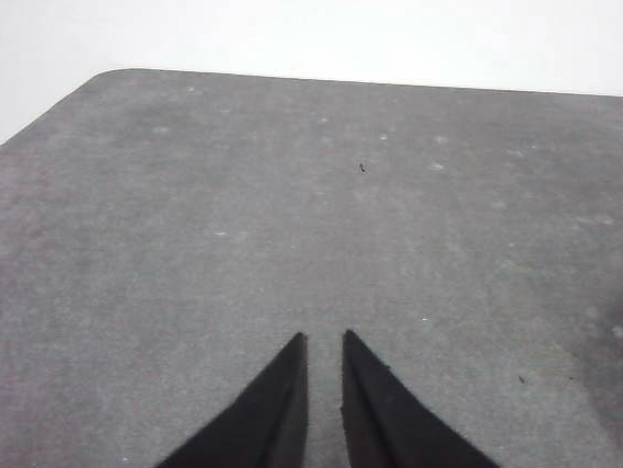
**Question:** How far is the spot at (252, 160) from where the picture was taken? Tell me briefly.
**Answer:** It's roughly 0.482 m from the lens.

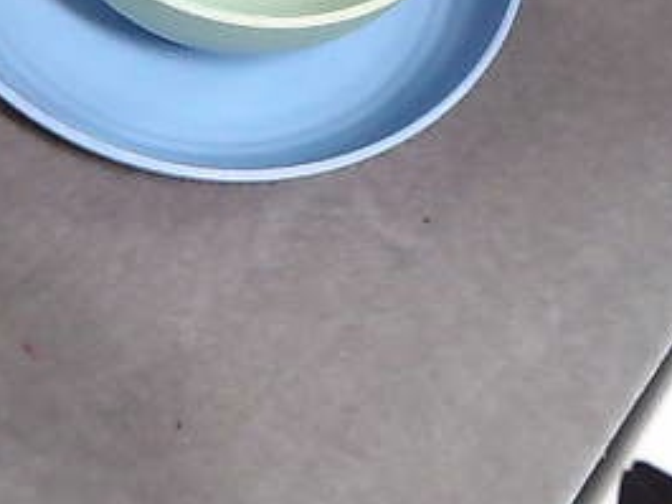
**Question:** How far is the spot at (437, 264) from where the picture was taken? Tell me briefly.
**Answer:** It's roughly 0.355 m from the lens.

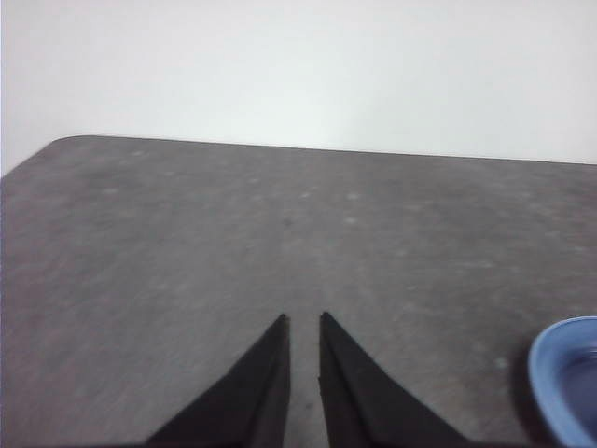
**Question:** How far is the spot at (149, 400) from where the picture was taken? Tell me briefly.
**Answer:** It's roughly 0.260 m from the lens.

